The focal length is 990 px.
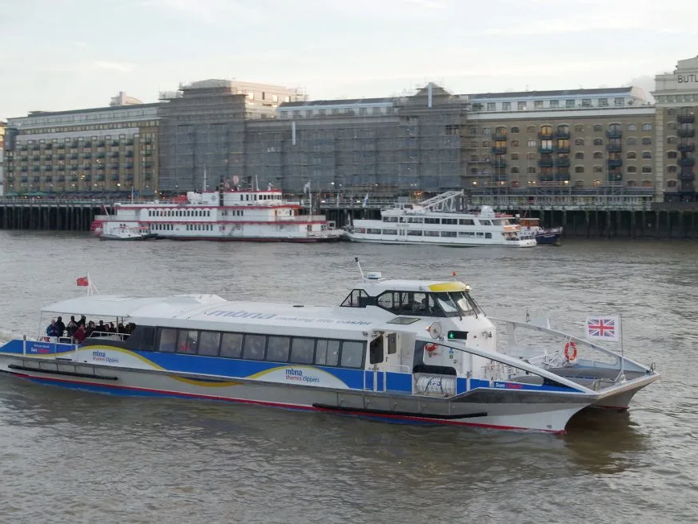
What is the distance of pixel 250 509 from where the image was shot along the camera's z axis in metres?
16.8

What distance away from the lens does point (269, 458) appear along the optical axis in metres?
19.3

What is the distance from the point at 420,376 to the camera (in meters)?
21.1

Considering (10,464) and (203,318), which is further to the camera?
(203,318)

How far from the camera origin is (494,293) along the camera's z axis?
45.7 m

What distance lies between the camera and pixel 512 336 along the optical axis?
24.3 meters

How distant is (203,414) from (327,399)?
2903 millimetres

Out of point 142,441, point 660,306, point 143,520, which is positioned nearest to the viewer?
point 143,520

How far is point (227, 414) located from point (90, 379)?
429 centimetres

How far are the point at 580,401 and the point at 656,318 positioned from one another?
18227 mm

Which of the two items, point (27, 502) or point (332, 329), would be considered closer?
point (27, 502)

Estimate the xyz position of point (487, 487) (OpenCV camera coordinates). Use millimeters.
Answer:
(2504, 4065, 17781)

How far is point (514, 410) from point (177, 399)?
8.13m

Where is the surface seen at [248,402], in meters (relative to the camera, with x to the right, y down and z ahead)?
(-2.33, 3.25, 22.83)

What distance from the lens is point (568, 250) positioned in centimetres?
7840

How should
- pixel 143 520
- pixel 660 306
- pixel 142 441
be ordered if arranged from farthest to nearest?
pixel 660 306 → pixel 142 441 → pixel 143 520

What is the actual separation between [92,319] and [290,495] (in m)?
11.0

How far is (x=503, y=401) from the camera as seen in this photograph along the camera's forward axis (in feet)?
66.9

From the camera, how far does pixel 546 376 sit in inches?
787

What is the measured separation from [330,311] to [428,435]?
4224 millimetres

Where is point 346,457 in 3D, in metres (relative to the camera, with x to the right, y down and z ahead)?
(-0.04, 3.83, 19.35)

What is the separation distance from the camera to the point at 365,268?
61.0 metres

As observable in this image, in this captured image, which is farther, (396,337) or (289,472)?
(396,337)
